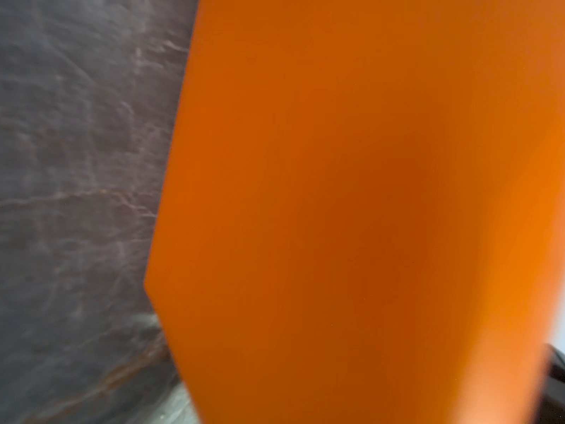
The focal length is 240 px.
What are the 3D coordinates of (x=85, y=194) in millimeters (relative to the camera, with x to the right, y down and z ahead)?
(-50, -4, 58)

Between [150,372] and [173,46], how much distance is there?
0.313ft

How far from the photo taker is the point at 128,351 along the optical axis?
71 millimetres

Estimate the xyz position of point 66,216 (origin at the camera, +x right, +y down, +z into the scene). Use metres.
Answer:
(-0.053, 0.001, 0.056)

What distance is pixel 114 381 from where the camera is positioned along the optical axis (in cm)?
7.0

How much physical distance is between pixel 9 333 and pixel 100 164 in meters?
0.041

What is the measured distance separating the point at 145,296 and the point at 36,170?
0.136 feet

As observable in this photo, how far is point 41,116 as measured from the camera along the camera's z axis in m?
0.051

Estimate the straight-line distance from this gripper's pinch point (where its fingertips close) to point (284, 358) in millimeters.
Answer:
52

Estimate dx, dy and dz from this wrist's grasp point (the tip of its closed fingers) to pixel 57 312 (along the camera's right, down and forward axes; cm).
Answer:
(-5.2, -2.6, -3.7)

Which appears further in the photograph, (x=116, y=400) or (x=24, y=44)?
(x=116, y=400)

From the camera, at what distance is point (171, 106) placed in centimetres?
7.0

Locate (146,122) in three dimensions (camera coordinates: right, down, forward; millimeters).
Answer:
(-39, -24, 65)

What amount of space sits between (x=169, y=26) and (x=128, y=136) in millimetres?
32

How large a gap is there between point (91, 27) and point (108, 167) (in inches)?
1.21

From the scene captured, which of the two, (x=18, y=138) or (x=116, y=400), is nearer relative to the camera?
(x=18, y=138)

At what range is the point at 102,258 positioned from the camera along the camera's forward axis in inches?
2.48

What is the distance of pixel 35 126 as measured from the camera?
5.0 centimetres

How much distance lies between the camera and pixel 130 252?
0.222ft

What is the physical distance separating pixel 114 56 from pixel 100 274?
53mm

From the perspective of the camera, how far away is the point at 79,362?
6.3 centimetres

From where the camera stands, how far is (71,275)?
2.31 inches

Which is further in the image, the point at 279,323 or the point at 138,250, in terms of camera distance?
the point at 138,250
